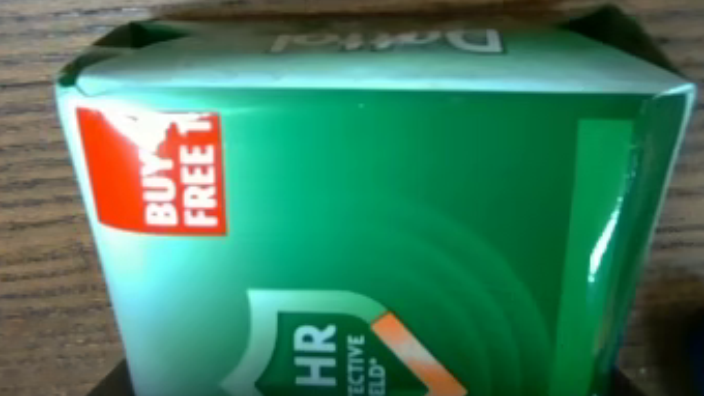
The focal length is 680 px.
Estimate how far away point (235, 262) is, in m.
0.061
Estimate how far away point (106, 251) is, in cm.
6.2
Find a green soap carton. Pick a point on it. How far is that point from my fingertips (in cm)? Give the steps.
Where the fingertips would meet: at (364, 363), depth ≈ 9.5 cm
Green soap carton: at (373, 185), depth ≈ 5.8 cm
Forward = object depth − fingertip depth = 5.8 − 9.5 = -3.7 cm
Right of the fingertips ≈ 0.1 cm
Down from the fingertips ≈ -2.9 cm
Straight-line distance = √(forward² + right² + down²) = √((-3.7)² + 0.1² + (-2.9)²) = 4.7 cm
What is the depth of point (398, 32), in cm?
7.2
